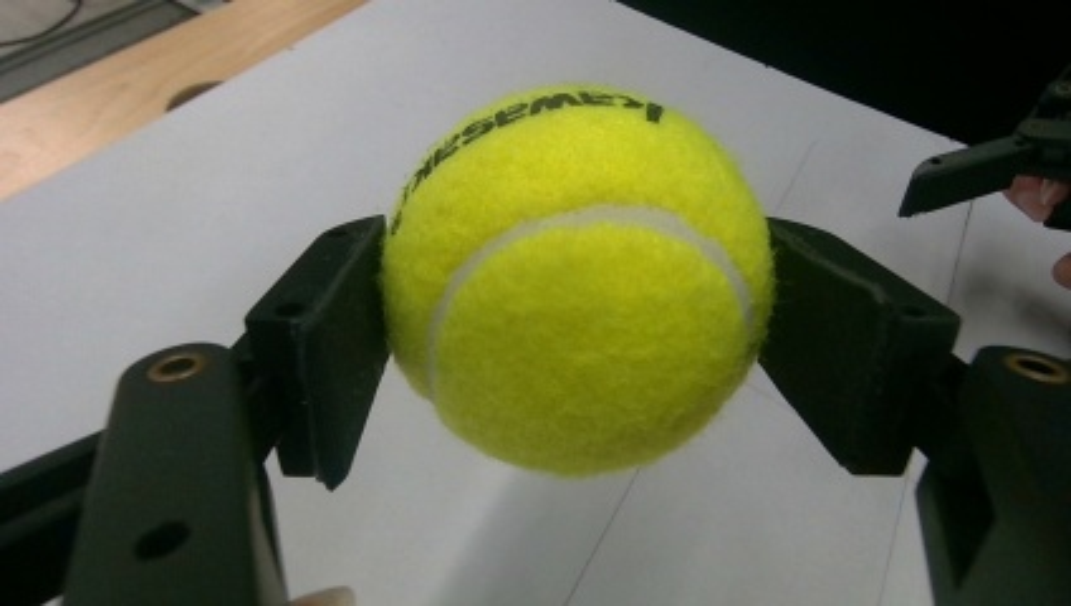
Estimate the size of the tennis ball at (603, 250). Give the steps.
True size ≈ 5.3 cm
Edge pixels: (440, 414), (713, 141)
Size in the image = sqrt((713 - 440)^2 + (414 - 141)^2) = 386 px
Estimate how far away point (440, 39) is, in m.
0.37
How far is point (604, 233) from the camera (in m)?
0.06
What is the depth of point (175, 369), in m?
0.07
